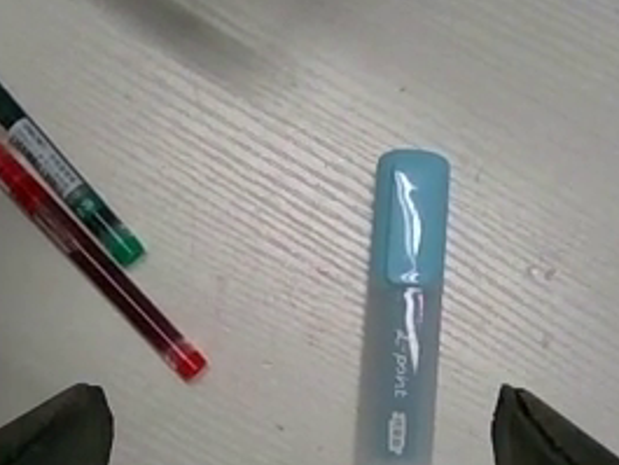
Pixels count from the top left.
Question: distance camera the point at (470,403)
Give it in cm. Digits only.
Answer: 29.4

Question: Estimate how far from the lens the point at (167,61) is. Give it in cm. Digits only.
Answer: 31.8

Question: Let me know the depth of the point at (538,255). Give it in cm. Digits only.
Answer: 30.3

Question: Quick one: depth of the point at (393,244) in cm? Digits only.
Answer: 28.8

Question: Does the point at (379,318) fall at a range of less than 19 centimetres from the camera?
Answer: No

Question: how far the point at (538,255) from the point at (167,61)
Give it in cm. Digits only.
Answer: 14.1

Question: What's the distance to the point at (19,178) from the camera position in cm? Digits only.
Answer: 30.4

